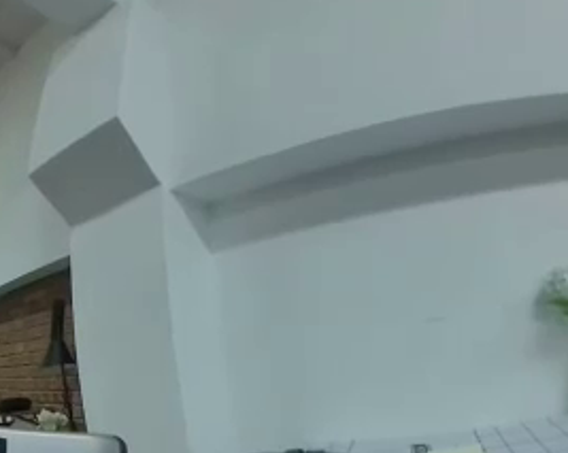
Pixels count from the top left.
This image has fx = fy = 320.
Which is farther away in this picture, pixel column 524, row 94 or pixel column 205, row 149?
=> pixel column 205, row 149
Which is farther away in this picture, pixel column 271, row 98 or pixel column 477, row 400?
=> pixel column 271, row 98
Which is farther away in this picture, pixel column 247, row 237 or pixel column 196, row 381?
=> pixel column 247, row 237
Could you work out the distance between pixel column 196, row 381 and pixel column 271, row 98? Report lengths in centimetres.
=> 72.4cm
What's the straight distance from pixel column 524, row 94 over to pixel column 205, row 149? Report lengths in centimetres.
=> 75.7cm
